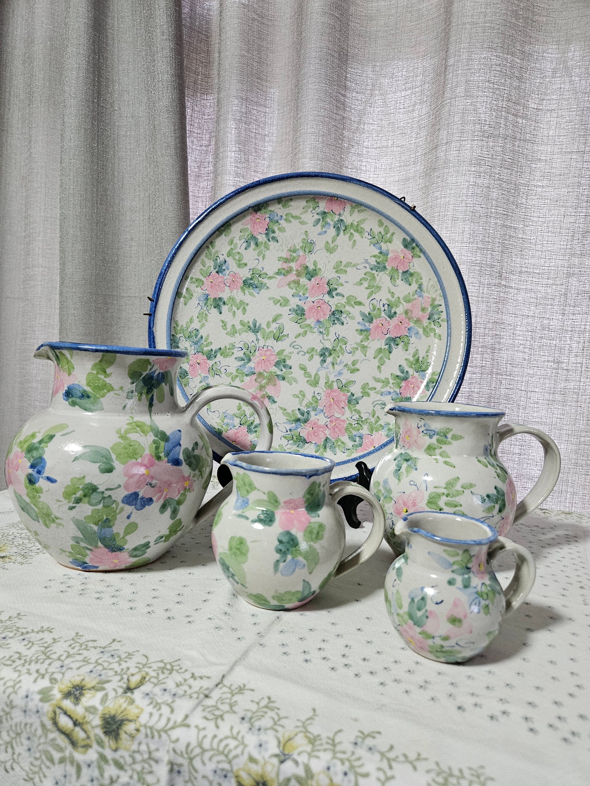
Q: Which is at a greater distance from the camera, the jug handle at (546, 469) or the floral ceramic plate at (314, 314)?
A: the floral ceramic plate
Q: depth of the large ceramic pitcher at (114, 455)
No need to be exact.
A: approximately 23 inches
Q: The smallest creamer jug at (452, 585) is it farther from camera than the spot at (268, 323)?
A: no
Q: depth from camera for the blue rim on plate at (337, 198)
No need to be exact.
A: approximately 31 inches
